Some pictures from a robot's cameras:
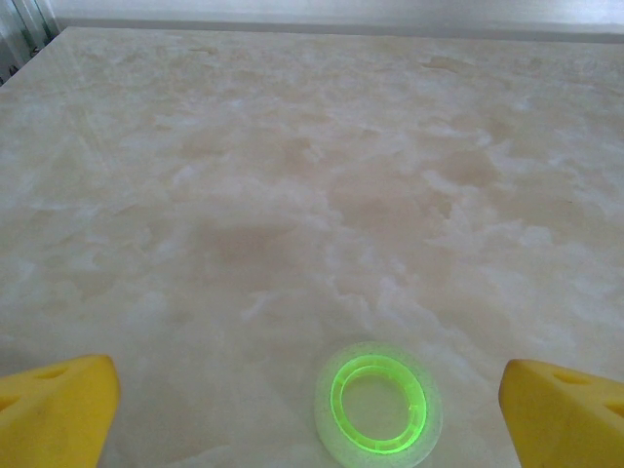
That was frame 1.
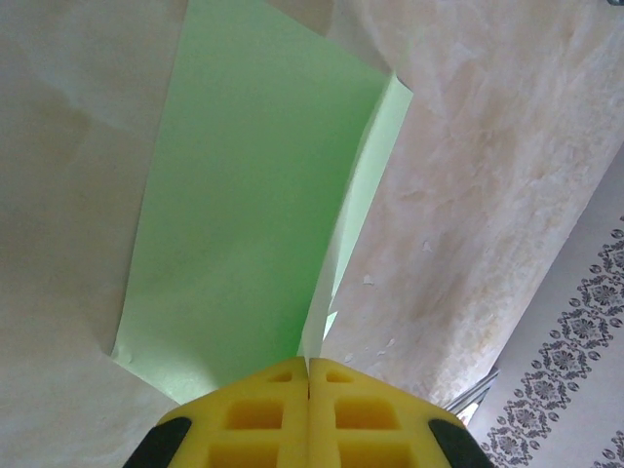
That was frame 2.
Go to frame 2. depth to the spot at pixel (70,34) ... 2.8 in
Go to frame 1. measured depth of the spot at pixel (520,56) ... 13.9 in
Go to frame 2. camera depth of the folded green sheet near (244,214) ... 4.7 in
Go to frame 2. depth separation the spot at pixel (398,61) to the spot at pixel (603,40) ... 5.4 in
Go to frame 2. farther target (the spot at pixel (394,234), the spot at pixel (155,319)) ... The spot at pixel (394,234)
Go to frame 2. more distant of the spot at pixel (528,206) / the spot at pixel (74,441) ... The spot at pixel (528,206)
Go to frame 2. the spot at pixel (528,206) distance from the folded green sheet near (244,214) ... 11.9 in
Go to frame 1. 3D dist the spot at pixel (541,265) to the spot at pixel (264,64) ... 10.5 in
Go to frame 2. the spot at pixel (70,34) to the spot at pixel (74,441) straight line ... 4.4 in
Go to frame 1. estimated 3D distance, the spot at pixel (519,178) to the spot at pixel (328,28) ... 10.4 in
